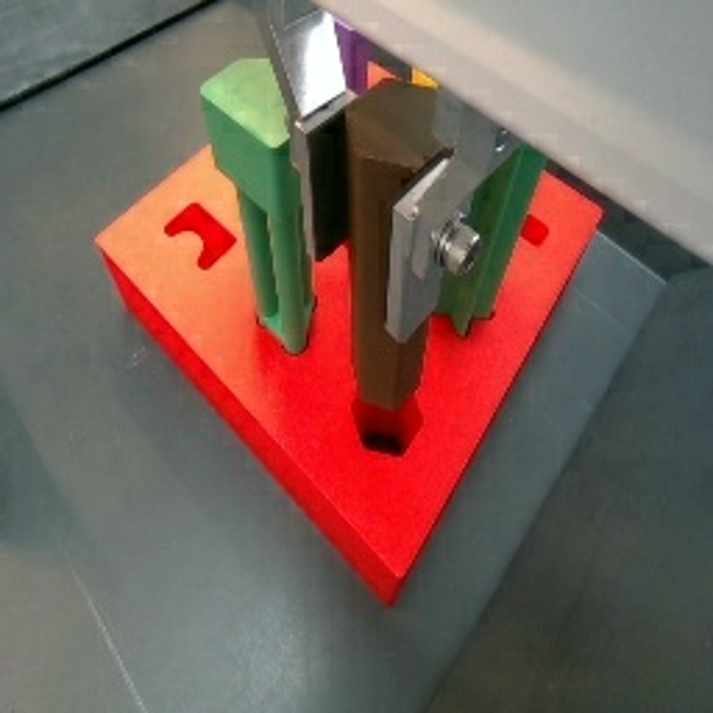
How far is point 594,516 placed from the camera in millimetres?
219

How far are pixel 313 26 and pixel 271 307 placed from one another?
117mm

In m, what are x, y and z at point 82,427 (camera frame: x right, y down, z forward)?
(-0.162, 0.033, 0.262)

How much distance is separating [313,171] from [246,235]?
2.64 inches

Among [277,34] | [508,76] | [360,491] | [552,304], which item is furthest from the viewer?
[552,304]

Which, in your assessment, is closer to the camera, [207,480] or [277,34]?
[277,34]

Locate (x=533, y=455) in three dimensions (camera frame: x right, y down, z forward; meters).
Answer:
(0.112, 0.045, 0.263)

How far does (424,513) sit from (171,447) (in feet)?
0.507

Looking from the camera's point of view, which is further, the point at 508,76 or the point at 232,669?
the point at 232,669

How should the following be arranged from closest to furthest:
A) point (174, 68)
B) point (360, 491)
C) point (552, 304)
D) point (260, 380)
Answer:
1. point (360, 491)
2. point (260, 380)
3. point (552, 304)
4. point (174, 68)

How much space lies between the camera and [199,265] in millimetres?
253

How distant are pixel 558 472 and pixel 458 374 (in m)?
0.088

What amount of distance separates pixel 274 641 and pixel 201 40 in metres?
0.438

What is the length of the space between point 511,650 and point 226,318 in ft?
0.611

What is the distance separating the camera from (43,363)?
281 mm

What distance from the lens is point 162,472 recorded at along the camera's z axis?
0.828 feet

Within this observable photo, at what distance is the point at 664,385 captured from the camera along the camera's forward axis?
25.1cm

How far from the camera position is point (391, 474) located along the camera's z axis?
20.3cm

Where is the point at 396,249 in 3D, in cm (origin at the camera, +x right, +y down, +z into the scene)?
(1.3, -2.2, 12.0)

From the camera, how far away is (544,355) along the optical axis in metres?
0.294

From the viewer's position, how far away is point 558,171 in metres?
0.349

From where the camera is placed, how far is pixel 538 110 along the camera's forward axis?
0.065 m

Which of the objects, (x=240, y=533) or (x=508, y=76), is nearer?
(x=508, y=76)
